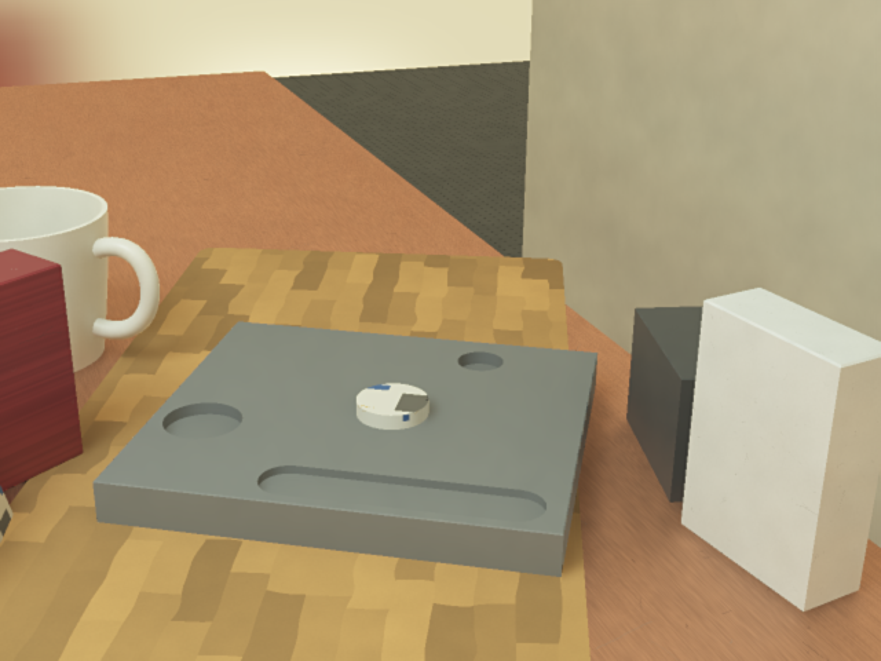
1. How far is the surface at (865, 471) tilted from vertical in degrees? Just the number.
0
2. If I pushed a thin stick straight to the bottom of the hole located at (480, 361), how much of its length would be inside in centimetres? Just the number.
0.7
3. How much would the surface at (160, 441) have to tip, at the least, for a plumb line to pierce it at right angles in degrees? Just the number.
0
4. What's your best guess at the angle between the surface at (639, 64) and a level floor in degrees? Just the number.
90
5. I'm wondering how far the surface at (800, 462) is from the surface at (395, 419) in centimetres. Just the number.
18.3
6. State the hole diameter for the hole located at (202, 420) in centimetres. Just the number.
3.6
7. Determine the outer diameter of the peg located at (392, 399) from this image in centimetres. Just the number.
3.3
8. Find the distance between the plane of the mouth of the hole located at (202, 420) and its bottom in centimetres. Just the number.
0.6
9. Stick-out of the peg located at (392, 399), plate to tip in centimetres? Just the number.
0.7
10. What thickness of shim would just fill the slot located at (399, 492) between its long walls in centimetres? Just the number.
2.5
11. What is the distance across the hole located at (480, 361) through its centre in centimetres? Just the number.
2.3
